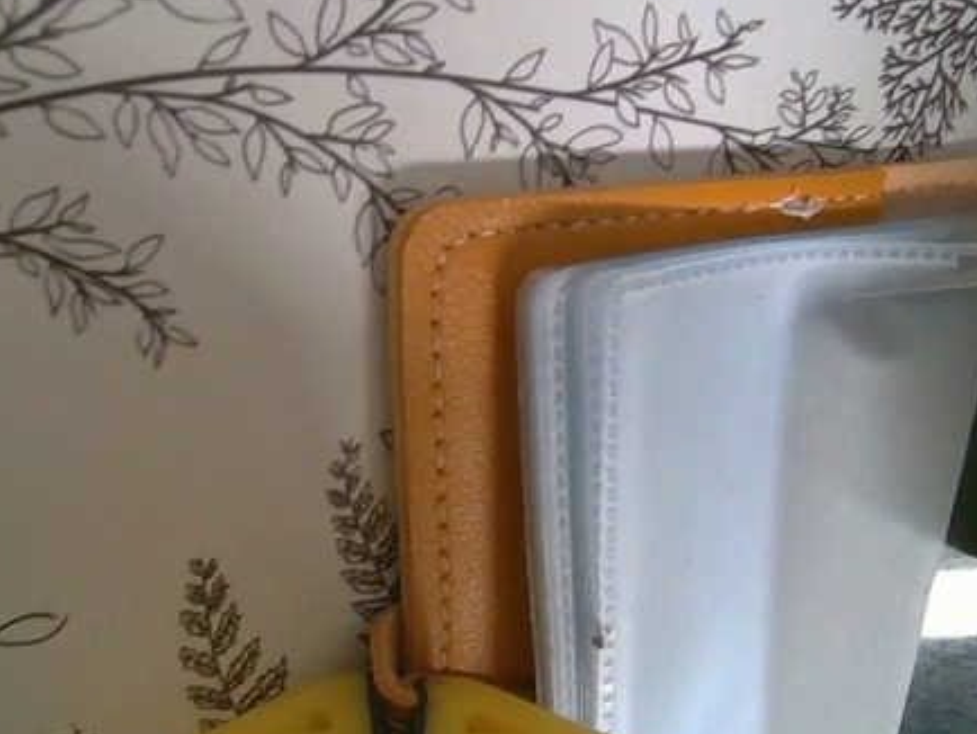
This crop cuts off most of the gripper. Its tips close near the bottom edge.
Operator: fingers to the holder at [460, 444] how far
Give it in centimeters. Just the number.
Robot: 3.1
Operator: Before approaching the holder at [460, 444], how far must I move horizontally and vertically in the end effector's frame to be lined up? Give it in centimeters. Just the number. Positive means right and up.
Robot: (0.6, 3.0)
